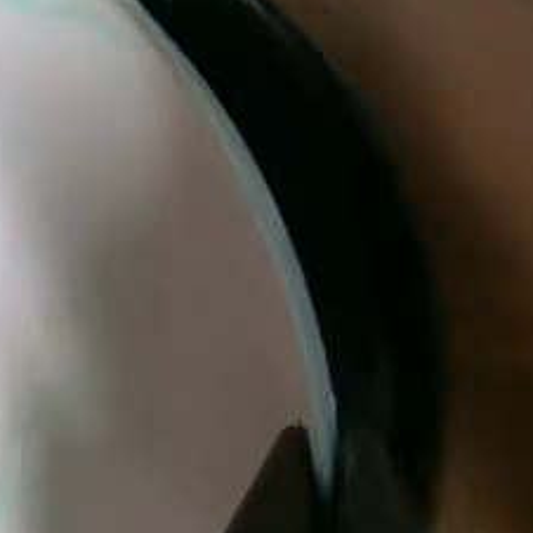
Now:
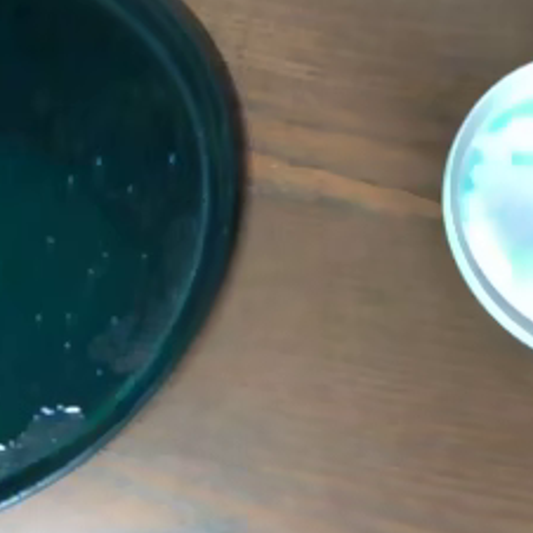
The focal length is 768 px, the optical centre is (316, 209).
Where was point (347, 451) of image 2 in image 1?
out of view
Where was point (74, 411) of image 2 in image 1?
out of view
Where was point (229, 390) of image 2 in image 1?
out of view
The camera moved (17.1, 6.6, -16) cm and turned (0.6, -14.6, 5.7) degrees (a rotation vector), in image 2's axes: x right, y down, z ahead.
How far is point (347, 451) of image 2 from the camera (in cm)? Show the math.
Same point in image 1: out of view, so can't triangulate
Estimated depth ~ 40.0 cm
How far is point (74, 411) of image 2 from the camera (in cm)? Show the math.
Same point in image 1: out of view, so can't triangulate
Estimated depth ~ 39.6 cm
